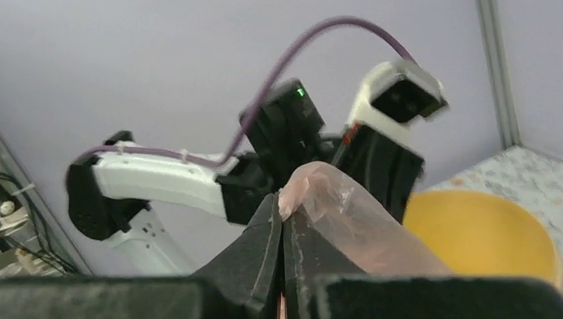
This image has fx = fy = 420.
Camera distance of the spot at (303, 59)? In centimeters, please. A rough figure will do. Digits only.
85
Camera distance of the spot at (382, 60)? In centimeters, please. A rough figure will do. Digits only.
90
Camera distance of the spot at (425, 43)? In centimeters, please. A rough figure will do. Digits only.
91
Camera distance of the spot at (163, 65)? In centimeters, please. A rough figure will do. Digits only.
80
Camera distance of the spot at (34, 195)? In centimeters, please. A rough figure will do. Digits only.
82
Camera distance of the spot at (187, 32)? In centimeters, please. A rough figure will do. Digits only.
79
